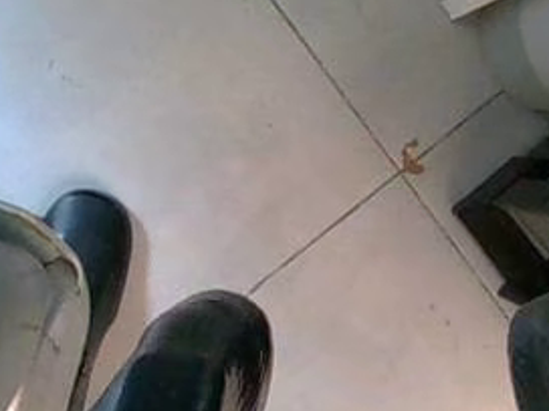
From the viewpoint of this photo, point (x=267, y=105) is 64 cm away.
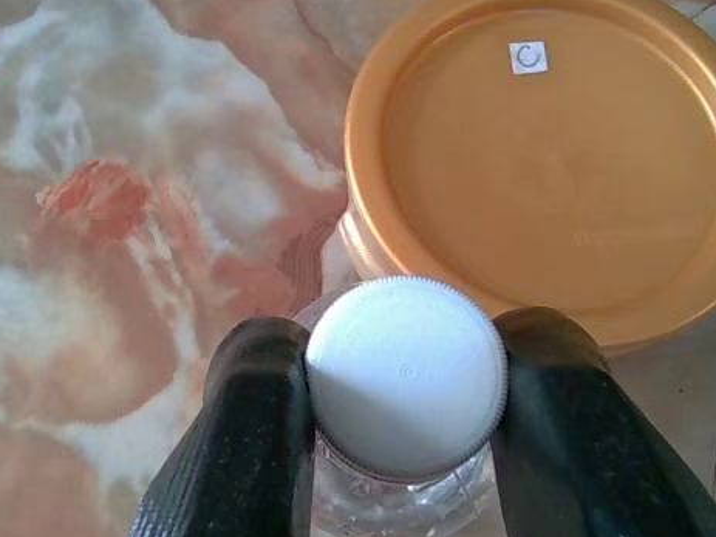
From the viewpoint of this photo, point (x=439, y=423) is 8 cm away.
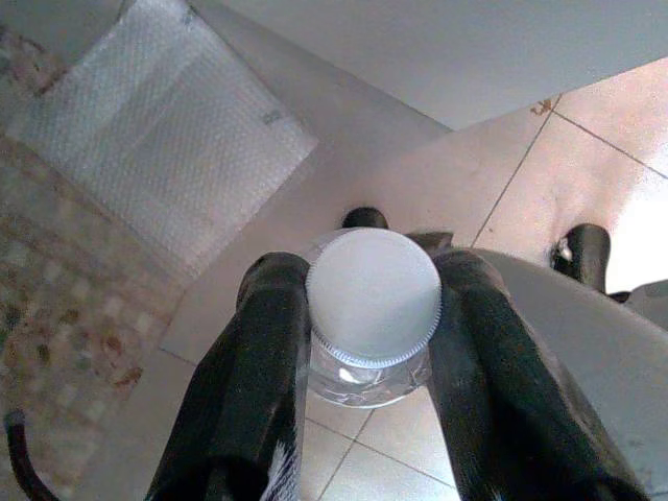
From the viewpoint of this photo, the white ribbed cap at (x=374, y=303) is 8 cm away.
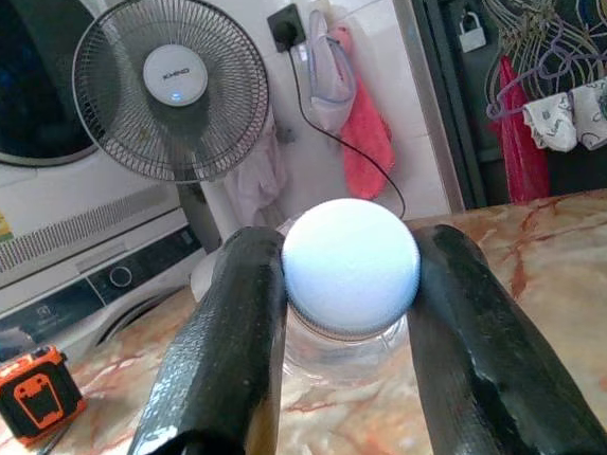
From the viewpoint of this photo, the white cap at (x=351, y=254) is 9 cm away.
